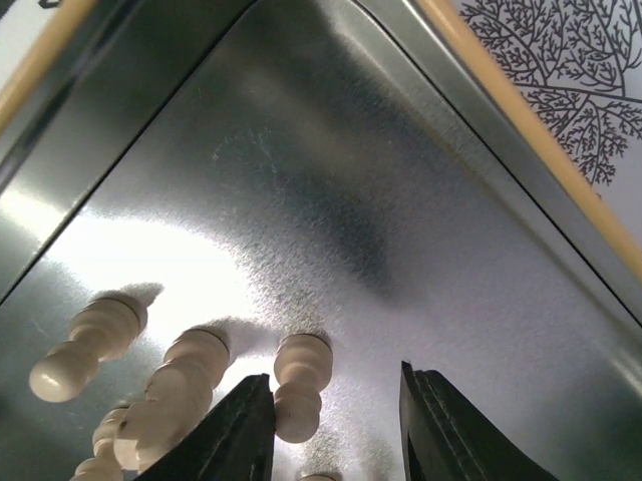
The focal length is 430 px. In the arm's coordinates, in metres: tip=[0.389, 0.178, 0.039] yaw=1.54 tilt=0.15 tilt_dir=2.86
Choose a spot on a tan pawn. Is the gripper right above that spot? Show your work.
Tan pawn: pixel (305, 355)
Spot straight below the gripper: (344, 337)
Gap right in the image ≈ -0.010 m
Gap up in the image ≈ 0.000 m
Image right, in the arm's axes = (cos(yaw), sin(yaw)) = (cos(1.54), sin(1.54)) = (0.031, 1.000)
Image up, in the arm's axes = (-sin(yaw), cos(yaw)) = (-1.000, 0.031)
Move = gap right × image right + gap up × image up = -0.010 × (0.031, 1.000) + 0.000 × (-1.000, 0.031) = (0.000, -0.010) m
New position = tip + move = (0.389, 0.178) + (0.000, -0.010) = (0.389, 0.168) m
Length of the move = √(0.000² + (-0.010)²) = 0.010 m
Lined up (within 0.02 m)? 0.010 < 0.02, so yes
